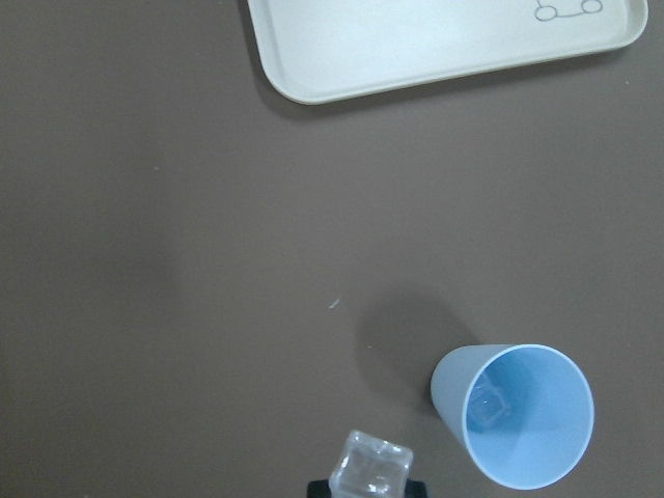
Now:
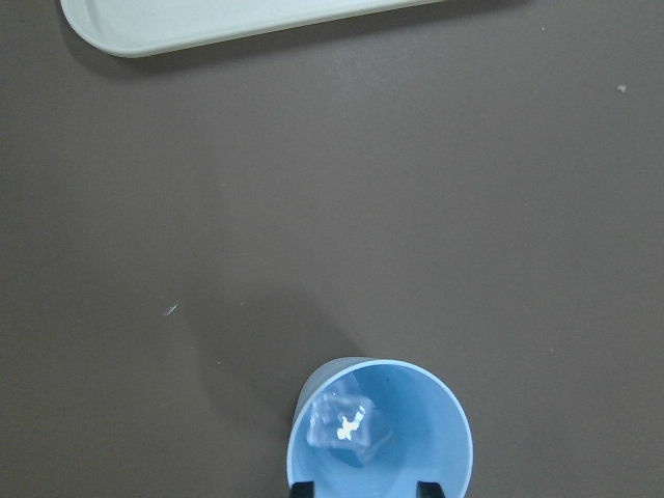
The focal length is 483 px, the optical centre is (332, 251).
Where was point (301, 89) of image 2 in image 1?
[434, 131]
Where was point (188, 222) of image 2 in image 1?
[347, 234]
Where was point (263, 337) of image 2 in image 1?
[403, 327]
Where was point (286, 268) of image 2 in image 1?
[422, 273]
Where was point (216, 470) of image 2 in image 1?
[367, 430]
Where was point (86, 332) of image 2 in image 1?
[271, 318]
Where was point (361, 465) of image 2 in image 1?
[482, 431]
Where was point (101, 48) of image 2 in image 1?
[286, 96]
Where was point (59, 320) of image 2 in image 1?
[251, 307]
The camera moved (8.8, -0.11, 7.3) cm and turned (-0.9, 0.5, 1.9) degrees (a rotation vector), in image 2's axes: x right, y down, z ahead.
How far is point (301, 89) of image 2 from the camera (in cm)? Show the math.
Match in image 1: (434, 131)
Lens distortion: small
Without the rotation = (434, 131) rotated by (0.9, -0.5, -1.9) degrees = (426, 120)
Disparity in x = 426 - 301 = 125 px
Pixels from centre = 426 - 332 = 94 px
Depth = (focal length · move right - pixels from centre · move ahead) / disparity = (483 · 8.8 - 94 · 7.3) / 125 = (4250.4 - 686.2) / 125 = 3564.2 / 125 = 28.5 cm
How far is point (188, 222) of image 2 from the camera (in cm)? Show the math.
Match in image 1: (347, 234)
Lens distortion: small
Without the rotation = (347, 234) rotated by (0.9, -0.5, -1.9) degrees = (342, 226)
Disparity in x = 342 - 188 = 154 px
Pixels from centre = 342 - 332 = 10 px
Depth = (focal length · move right - pixels from centre · move ahead) / disparity = (483 · 8.8 - 10 · 7.3) / 154 = (4250.4 - 73) / 154 = 4177.4 / 154 = 27.1 cm
